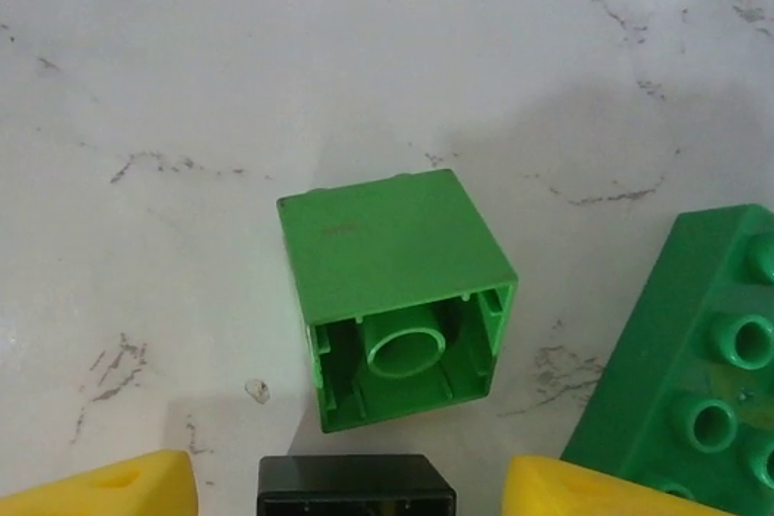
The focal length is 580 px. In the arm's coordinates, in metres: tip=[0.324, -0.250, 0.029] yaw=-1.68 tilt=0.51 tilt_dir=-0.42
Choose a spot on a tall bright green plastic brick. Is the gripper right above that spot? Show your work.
Tall bright green plastic brick: at (403, 277)
Where the gripper would land: (350, 482)
Offset right in the image ≈ 0.005 m
Offset up in the image ≈ 0.034 m
Image right, in the arm's axes = (cos(yaw), sin(yaw)) = (cos(-1.68), sin(-1.68)) = (-0.109, -0.994)
Image up, in the arm's axes = (-sin(yaw), cos(yaw)) = (0.994, -0.109)
Move = offset right * image right + offset up * image up = 0.005 * (-0.109, -0.994) + 0.034 * (0.994, -0.109) = (0.033, -0.009) m
Target = tip + move = (0.324, -0.250) + (0.033, -0.009) = (0.357, -0.259) m
Length of the move = sqrt(0.033^2 + (-0.009)^2) = 0.034 m
Lined up (within 0.02 m)? 0.034 >= 0.02, so no
